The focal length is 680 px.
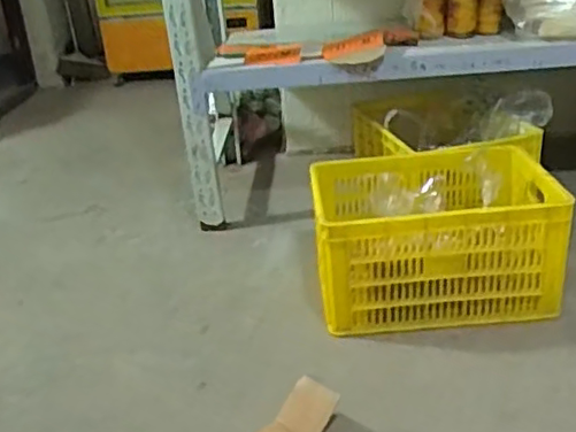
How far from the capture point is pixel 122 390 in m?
1.351

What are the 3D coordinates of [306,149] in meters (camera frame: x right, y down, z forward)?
(0.068, -0.244, 2.527)

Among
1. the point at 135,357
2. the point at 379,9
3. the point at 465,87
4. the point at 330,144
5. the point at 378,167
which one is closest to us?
the point at 135,357

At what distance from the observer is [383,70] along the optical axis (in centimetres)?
189.1

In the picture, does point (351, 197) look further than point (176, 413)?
Yes

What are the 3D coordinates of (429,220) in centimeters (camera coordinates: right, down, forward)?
(29.8, 0.8, 144.7)

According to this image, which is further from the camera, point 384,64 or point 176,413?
point 384,64

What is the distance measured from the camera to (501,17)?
2.008m

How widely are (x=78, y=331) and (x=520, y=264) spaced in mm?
1000

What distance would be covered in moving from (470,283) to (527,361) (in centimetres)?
19.9

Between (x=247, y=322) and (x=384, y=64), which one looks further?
(x=384, y=64)

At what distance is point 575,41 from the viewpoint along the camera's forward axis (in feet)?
6.128

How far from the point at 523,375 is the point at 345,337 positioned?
0.373 meters

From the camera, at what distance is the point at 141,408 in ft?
4.299

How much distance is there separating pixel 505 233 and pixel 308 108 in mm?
1226

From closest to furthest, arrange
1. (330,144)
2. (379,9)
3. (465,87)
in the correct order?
(465,87), (379,9), (330,144)

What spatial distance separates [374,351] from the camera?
1483mm

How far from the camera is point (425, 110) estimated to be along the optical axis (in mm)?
2150

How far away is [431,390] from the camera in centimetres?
138.1

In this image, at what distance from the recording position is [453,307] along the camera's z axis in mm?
1538

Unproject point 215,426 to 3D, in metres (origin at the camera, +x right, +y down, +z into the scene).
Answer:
(-0.139, 0.405, 1.308)

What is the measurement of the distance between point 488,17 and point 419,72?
328mm

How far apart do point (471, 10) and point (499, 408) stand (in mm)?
1208
